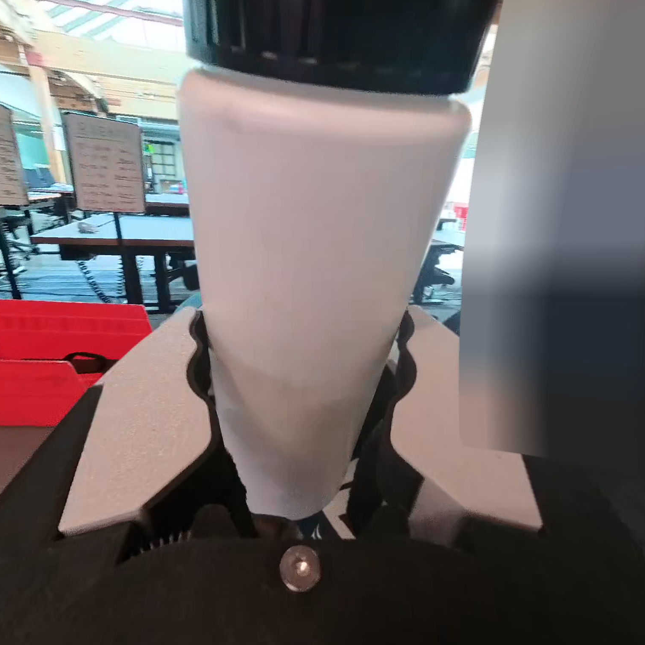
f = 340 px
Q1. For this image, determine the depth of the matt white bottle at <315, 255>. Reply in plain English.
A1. The matt white bottle at <315, 255> has a depth from the camera of 0.080 meters.

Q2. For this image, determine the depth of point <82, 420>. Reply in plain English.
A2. Point <82, 420> has a depth from the camera of 0.074 meters.

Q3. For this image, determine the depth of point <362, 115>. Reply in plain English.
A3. Point <362, 115> has a depth from the camera of 0.065 meters.

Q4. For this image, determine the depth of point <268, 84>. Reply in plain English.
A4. Point <268, 84> has a depth from the camera of 0.065 meters.

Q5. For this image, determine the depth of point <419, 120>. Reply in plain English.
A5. Point <419, 120> has a depth from the camera of 0.068 meters.

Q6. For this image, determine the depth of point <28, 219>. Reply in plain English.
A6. Point <28, 219> has a depth from the camera of 4.003 meters.

